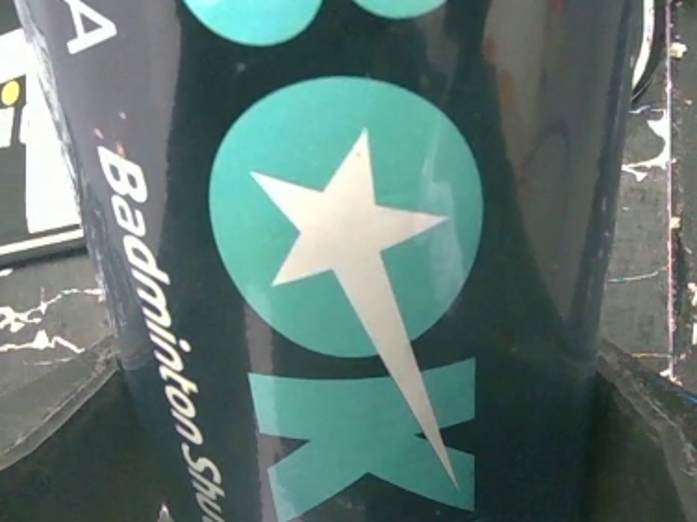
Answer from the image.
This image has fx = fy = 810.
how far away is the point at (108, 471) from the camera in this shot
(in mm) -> The camera sees the point at (108, 471) at a depth of 111 millimetres.
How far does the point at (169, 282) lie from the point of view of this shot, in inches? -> The estimated depth of the point at (169, 282) from the camera is 3.3 inches.
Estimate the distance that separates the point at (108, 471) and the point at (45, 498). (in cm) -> Measured point to point, the point at (108, 471) and the point at (45, 498) are 2.0 centimetres apart.
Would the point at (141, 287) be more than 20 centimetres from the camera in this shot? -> No
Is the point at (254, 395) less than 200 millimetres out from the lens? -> Yes
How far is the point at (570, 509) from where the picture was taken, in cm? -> The camera sees the point at (570, 509) at a depth of 11.5 centimetres.
